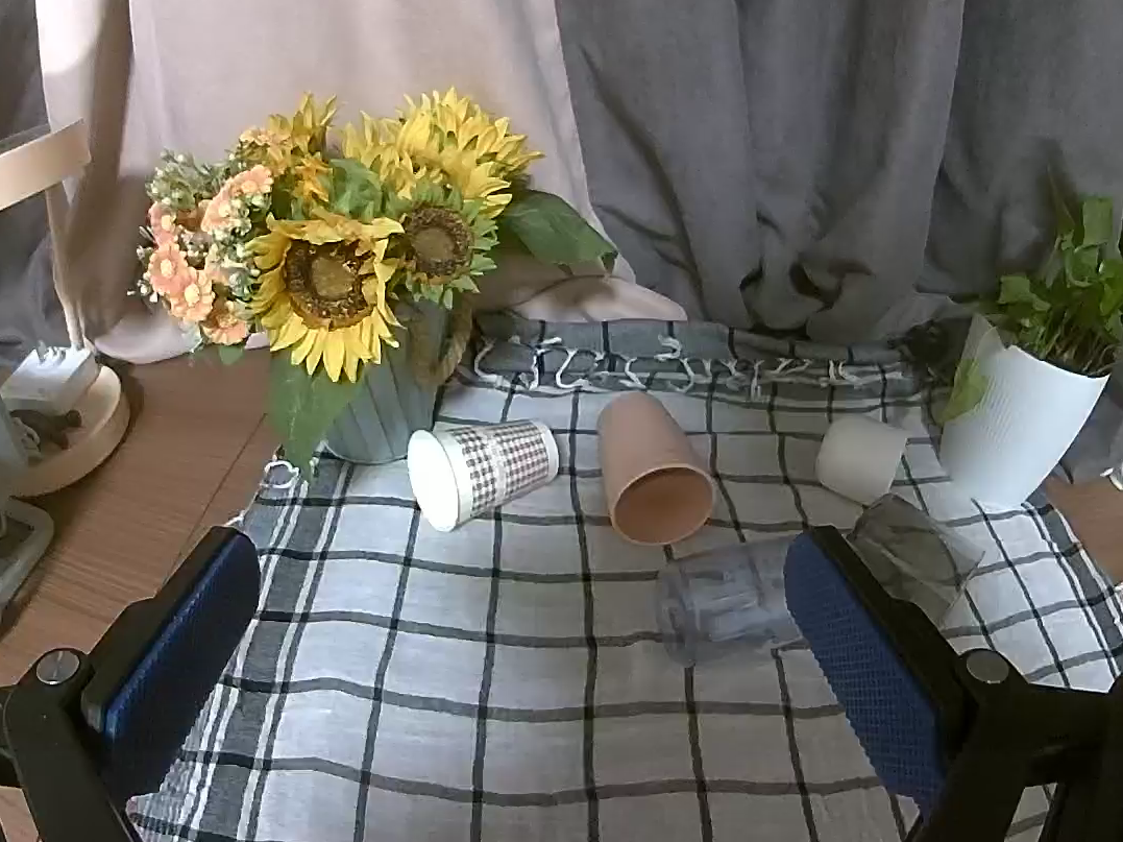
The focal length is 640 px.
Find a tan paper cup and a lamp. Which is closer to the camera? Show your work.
Tan paper cup: at (676, 500), depth ~ 44.5 cm
Lamp: at (21, 166), depth ~ 35.2 cm
Compare the depths: 35.2 < 44.5
Answer: lamp
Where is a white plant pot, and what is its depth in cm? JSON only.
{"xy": [1035, 406], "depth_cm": 38.1}
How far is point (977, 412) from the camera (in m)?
0.435
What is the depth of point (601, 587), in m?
0.407
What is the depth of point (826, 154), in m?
0.496
